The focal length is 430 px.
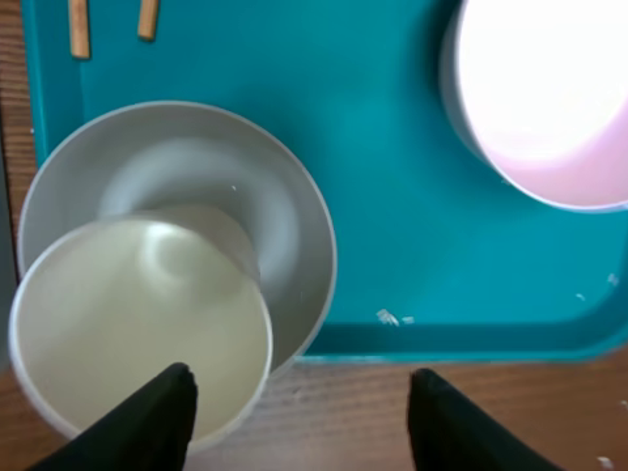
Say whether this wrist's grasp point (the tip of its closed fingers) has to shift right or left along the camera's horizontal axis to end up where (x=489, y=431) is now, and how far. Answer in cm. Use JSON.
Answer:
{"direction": "right", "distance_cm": 3.1}

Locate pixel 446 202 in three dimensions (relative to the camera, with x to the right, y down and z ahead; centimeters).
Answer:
(6.6, -1.7, 21.4)

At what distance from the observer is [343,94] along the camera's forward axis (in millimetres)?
199

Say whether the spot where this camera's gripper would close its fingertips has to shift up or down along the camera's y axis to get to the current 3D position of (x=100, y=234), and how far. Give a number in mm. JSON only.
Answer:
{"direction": "up", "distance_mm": 34}

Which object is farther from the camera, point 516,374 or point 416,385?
point 516,374

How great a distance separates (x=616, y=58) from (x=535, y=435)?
0.204m

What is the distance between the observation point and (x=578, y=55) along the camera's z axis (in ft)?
0.631

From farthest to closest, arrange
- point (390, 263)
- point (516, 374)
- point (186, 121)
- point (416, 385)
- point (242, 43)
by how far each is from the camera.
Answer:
1. point (516, 374)
2. point (390, 263)
3. point (242, 43)
4. point (186, 121)
5. point (416, 385)

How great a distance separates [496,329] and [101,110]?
0.225 m

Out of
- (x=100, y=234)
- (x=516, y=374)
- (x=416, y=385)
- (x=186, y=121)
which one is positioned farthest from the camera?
(x=516, y=374)

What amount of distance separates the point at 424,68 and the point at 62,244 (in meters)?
0.168

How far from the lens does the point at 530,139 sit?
7.82 inches

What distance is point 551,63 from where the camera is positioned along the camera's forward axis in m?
0.193

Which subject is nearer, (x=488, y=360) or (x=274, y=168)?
(x=274, y=168)

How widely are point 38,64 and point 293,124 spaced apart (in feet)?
0.366

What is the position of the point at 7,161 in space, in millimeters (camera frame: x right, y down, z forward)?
(-145, -35, 195)

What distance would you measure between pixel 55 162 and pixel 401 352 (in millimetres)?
174

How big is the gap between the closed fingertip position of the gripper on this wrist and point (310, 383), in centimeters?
14.5

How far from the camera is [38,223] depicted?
15.9 cm

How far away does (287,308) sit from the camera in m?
0.189

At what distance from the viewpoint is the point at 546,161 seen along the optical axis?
19.9 centimetres

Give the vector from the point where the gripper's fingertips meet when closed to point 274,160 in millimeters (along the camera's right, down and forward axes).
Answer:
(-12, -64, 72)

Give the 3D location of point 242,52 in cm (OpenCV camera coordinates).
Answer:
(-3.2, -8.3, 19.1)

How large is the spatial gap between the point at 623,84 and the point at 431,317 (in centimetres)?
14.0

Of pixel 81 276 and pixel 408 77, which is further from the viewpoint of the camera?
pixel 408 77

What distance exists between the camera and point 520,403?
24.4 centimetres

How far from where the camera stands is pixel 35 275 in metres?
0.114
